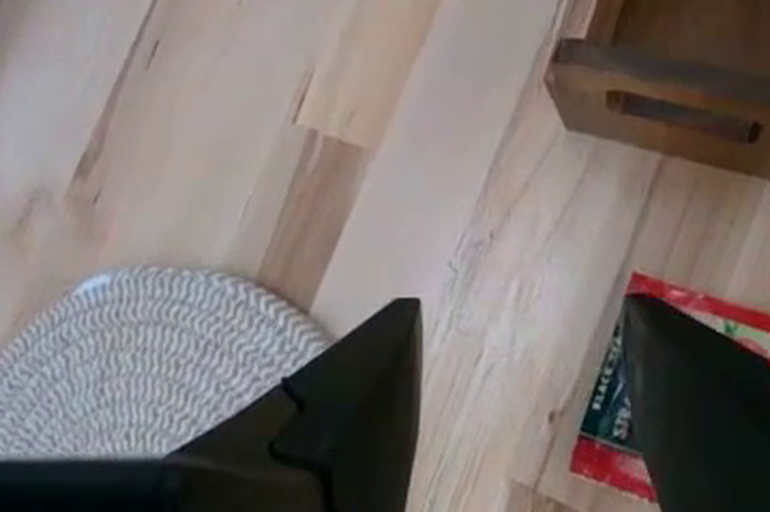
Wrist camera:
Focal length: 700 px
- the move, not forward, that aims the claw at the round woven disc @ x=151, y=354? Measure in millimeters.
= left: 129, down: 86
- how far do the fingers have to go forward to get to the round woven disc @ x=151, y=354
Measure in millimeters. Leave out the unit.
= 132
